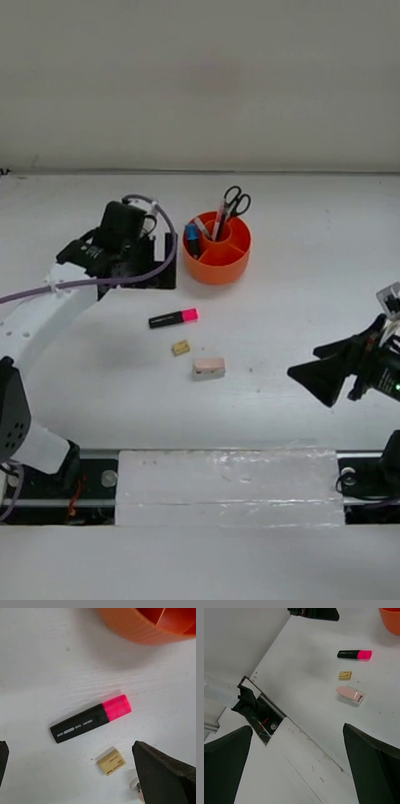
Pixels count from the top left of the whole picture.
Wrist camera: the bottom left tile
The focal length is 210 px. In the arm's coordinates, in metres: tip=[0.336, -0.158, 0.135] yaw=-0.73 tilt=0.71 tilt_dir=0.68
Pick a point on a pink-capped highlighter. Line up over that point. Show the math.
Pink-capped highlighter: pixel (90, 718)
Going straight down, the gripper lands at: (60, 717)
Offset right in the picture ≈ 0.036 m
Offset up in the picture ≈ 0.000 m
Picture right, in the arm's axes = (cos(yaw), sin(yaw)) = (cos(-0.73), sin(-0.73)) = (0.745, -0.667)
Picture up, in the arm's axes = (-sin(yaw), cos(yaw)) = (0.667, 0.745)
Move = offset right × picture right + offset up × picture up = 0.036 × (0.745, -0.667) + 0.000 × (0.667, 0.745) = (0.027, -0.024) m
New position = tip + move = (0.336, -0.158) + (0.027, -0.024) = (0.363, -0.182) m
Length of the move = √(0.027² + (-0.024)²) = 0.036 m
Lined up before moving (within 0.02 m)? 0.036 ≥ 0.02, so no
